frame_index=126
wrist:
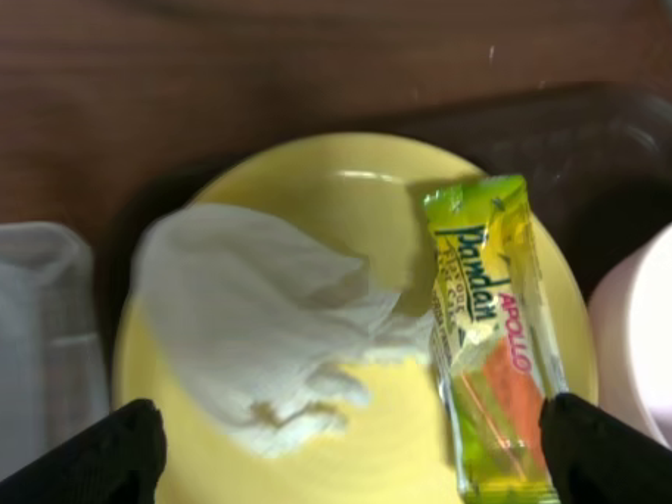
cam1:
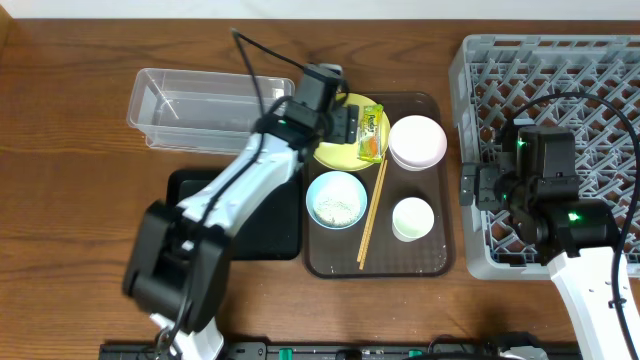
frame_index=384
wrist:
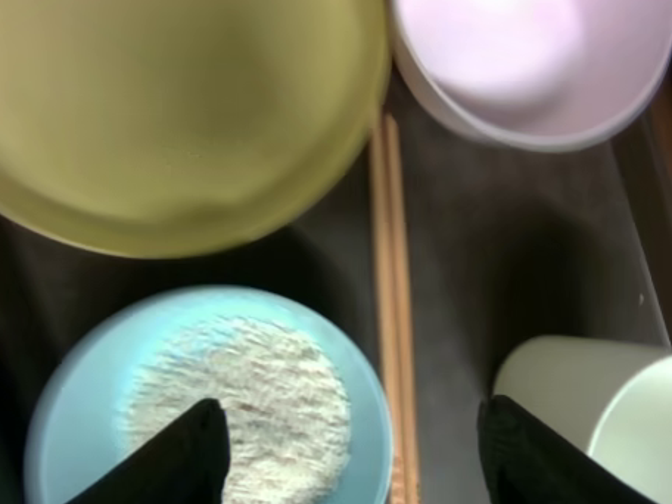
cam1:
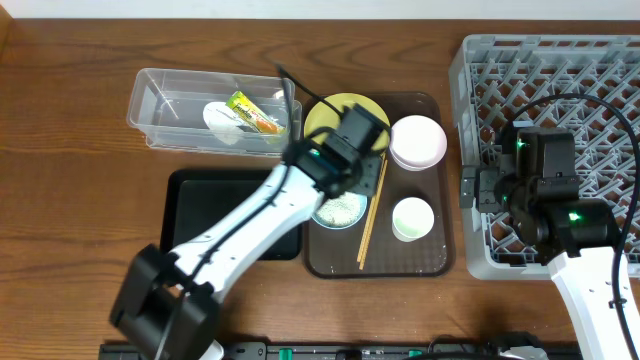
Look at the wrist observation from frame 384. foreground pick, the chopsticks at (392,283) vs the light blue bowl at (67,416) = The light blue bowl.
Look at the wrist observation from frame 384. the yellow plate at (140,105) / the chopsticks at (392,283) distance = 134 mm.
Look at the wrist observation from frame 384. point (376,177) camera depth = 217 mm.
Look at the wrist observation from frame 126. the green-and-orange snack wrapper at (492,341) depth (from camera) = 196 mm.
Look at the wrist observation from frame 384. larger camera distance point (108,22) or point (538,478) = Point (108,22).
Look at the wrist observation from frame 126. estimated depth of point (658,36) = 275 mm.
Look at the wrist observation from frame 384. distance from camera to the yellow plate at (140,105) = 204 mm.
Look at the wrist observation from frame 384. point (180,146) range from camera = 207 mm.
